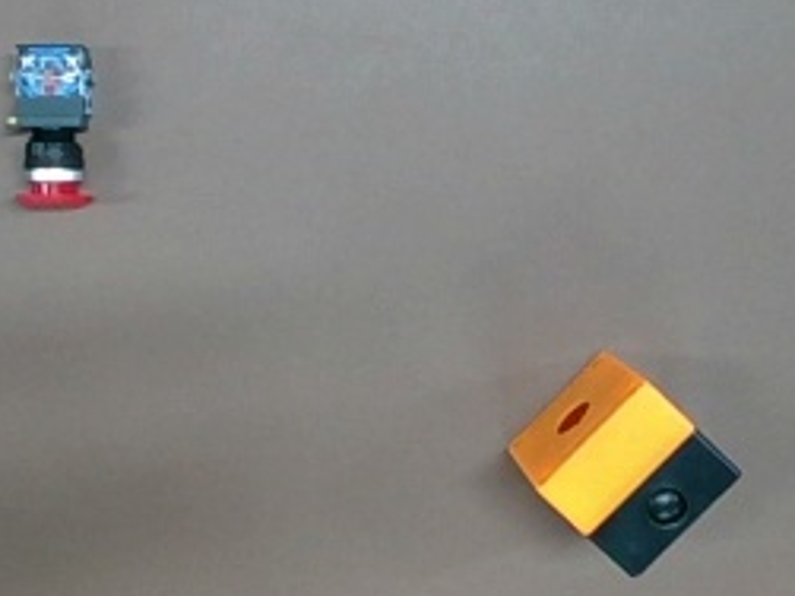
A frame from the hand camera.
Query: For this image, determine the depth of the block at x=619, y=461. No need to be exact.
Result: Around 56 centimeters.
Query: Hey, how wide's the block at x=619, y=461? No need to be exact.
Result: Maybe 9 centimeters.
